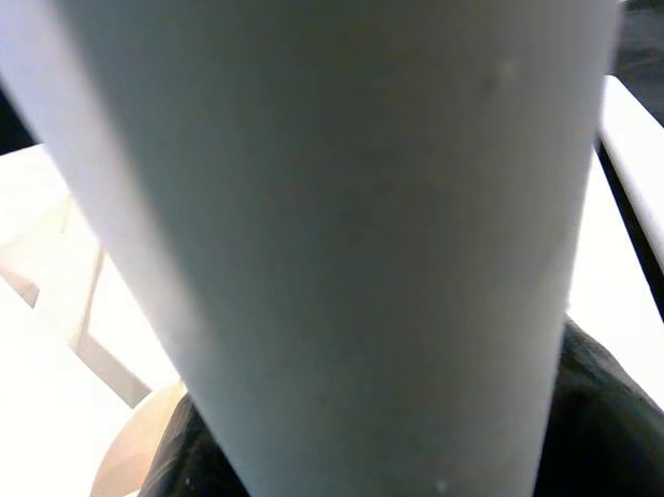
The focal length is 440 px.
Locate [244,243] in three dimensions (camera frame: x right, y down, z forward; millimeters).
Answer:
(-9, -1, 45)

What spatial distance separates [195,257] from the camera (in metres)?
0.05

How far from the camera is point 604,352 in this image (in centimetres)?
6.6

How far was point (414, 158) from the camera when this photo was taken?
0.04 metres

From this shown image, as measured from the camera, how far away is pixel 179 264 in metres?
0.05

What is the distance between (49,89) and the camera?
46 millimetres

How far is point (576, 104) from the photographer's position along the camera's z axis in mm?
48

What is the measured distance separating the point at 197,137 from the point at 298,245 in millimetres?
14

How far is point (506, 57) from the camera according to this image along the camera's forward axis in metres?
0.04

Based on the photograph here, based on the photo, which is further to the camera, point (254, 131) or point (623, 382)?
point (623, 382)

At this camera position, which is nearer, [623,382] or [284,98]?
[284,98]

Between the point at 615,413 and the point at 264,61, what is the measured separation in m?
0.06

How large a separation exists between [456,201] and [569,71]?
0.062ft

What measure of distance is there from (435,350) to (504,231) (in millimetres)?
16

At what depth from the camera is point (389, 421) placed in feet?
0.18

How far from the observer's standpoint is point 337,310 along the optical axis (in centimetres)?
4.9

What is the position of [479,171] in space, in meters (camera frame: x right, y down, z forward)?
(0.015, -0.008, 0.044)

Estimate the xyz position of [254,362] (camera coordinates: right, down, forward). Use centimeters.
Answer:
(-1.0, 1.4, 5.4)
